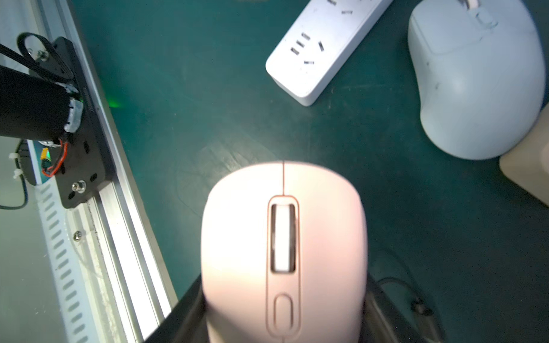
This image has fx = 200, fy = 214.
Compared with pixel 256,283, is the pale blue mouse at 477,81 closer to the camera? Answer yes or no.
no
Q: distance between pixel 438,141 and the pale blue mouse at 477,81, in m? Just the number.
0.038
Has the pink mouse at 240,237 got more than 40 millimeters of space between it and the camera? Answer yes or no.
yes
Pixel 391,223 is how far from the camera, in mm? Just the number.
148
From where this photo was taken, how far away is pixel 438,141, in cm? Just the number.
13.6
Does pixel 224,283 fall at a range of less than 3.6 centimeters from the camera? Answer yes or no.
no
